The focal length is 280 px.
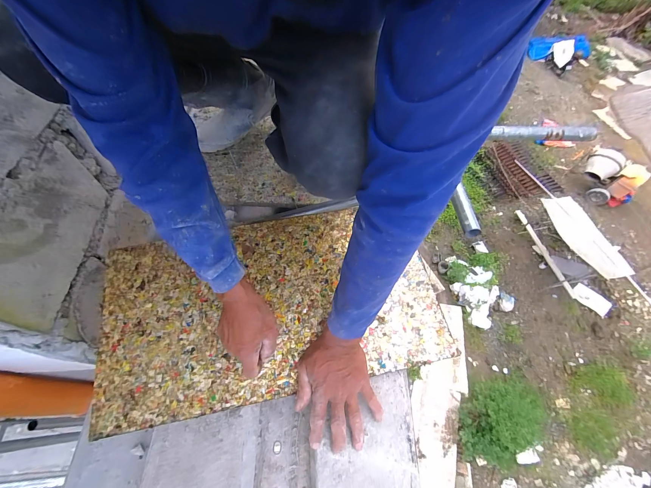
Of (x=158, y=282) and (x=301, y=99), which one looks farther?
(x=158, y=282)

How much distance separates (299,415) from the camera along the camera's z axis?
479mm

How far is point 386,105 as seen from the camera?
8.91 inches

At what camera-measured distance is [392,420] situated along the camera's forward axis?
0.430 meters

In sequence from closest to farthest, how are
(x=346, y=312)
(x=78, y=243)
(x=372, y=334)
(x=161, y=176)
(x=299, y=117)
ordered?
1. (x=299, y=117)
2. (x=161, y=176)
3. (x=346, y=312)
4. (x=372, y=334)
5. (x=78, y=243)

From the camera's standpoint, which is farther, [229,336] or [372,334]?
[372,334]

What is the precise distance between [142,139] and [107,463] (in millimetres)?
529

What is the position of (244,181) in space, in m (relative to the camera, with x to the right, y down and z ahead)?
(-0.193, -0.149, 0.656)

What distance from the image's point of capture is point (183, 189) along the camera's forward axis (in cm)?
33.1

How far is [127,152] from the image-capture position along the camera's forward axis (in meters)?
0.289

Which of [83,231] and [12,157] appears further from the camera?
[83,231]

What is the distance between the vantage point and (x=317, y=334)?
0.475 meters

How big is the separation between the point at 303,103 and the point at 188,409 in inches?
18.44

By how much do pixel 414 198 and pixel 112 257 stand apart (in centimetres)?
57.8

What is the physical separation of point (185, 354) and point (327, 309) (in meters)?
0.249

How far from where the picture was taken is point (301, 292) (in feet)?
1.666

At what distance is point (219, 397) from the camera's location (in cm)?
43.5

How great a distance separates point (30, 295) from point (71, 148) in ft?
1.221

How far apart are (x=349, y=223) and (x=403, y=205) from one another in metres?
0.316

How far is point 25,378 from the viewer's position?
83.3 centimetres

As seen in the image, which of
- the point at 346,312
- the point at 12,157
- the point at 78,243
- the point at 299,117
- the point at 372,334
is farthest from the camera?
the point at 78,243

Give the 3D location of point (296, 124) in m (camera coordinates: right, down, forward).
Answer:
(-0.030, -0.122, 0.281)

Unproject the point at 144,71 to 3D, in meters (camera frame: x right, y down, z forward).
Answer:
(-0.171, -0.163, 0.260)
